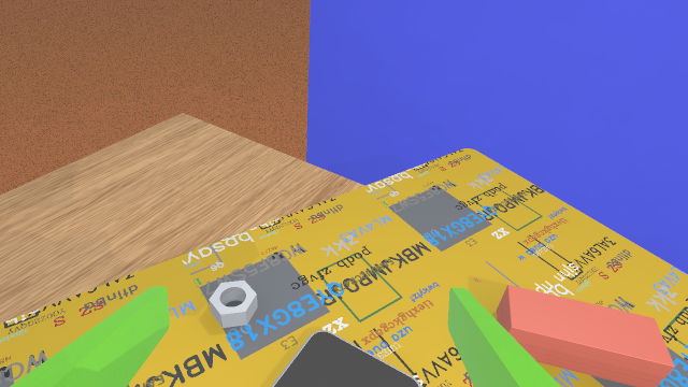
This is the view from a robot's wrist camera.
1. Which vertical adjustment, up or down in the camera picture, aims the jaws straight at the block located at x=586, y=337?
Down.
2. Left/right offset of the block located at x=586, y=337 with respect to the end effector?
Right 6.1 in.
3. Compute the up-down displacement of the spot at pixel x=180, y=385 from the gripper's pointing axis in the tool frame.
Down 3.6 in.
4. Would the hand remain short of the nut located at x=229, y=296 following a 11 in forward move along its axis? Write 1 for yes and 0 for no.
0
